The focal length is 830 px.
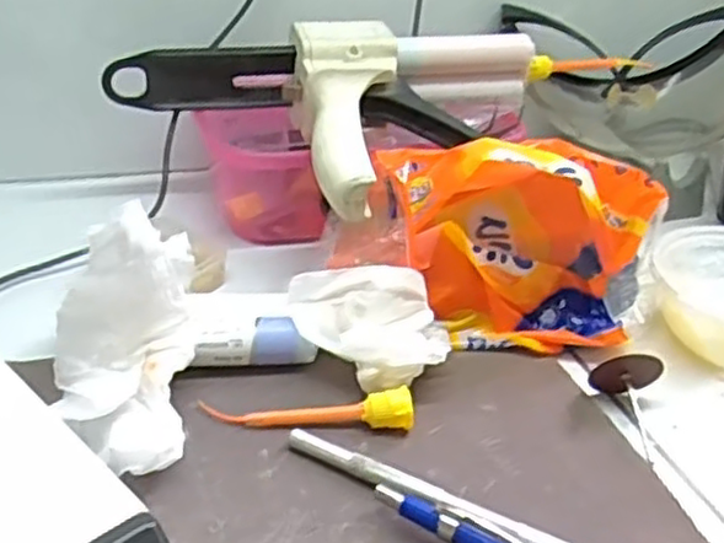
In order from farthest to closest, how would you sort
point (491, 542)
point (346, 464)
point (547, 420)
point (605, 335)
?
point (605, 335)
point (547, 420)
point (346, 464)
point (491, 542)

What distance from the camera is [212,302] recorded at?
37.5cm

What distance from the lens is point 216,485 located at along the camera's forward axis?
1.043ft

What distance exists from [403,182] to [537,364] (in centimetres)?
11.0

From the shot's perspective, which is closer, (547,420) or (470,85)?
(547,420)

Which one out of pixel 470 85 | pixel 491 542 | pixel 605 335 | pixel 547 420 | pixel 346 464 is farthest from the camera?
pixel 470 85

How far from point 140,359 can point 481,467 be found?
147mm

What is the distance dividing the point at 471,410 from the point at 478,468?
1.44 inches

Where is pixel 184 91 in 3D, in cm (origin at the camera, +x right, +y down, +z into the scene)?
(-10.1, -10.3, 47.0)

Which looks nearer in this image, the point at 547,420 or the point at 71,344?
the point at 71,344

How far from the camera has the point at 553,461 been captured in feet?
1.143

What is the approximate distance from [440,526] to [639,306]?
19.7cm

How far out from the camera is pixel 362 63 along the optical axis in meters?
0.465

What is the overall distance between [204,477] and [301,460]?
4.0cm

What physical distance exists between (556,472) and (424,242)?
0.122m

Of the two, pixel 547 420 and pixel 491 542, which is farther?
pixel 547 420

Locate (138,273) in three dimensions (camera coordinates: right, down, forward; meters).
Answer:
(-0.084, 0.001, 0.308)

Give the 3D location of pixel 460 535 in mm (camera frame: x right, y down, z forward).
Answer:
(35, 95, 301)

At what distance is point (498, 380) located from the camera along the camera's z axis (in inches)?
15.58

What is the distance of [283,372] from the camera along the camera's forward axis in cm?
38.0

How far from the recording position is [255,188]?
1.594ft

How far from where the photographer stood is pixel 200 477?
1.056ft

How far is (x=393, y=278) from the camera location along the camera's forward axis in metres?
0.393
